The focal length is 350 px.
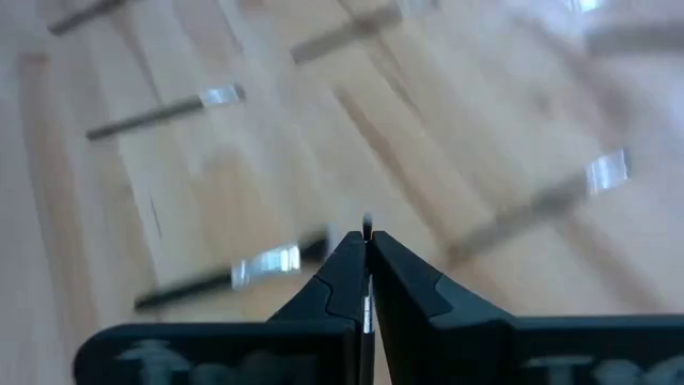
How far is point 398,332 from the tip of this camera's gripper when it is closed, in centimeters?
3.5

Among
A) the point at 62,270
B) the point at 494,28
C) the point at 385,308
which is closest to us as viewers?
the point at 385,308

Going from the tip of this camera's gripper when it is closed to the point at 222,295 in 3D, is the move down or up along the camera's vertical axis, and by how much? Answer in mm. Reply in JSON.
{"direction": "down", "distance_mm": 52}

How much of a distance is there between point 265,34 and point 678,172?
0.33 meters

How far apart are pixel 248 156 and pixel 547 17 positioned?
10.80 inches

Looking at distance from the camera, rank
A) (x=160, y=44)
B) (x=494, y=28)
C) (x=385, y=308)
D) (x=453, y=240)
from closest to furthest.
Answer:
(x=385, y=308) → (x=453, y=240) → (x=494, y=28) → (x=160, y=44)

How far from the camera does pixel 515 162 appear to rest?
0.24 meters

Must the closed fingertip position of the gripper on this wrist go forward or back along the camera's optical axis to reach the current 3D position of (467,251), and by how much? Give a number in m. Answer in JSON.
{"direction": "forward", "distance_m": 0.114}

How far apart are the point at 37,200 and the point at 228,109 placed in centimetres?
17.1

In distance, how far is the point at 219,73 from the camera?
31.1cm

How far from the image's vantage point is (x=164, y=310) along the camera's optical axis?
0.23 meters

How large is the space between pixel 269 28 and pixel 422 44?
143 millimetres

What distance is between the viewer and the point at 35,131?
0.31 meters

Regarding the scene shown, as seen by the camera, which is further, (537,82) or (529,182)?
(537,82)

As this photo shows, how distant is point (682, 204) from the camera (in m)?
0.22

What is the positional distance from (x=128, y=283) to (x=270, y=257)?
0.10 m

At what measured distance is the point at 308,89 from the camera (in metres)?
0.29

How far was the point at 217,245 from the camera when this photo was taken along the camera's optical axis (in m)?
0.25

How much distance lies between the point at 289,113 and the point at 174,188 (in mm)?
107

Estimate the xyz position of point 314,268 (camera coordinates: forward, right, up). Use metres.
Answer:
(0.230, -0.016, -0.053)

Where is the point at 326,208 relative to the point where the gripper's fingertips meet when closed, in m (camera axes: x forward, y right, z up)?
(0.138, -0.020, 0.005)

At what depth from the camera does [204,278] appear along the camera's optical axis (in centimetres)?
23.8

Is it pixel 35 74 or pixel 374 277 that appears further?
pixel 35 74

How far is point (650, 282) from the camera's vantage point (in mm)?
203

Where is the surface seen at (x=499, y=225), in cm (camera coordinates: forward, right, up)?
(22.7, 10.5, -2.4)

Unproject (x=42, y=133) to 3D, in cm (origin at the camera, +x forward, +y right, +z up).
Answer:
(31.0, -26.7, 5.0)

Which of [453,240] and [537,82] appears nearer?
[453,240]
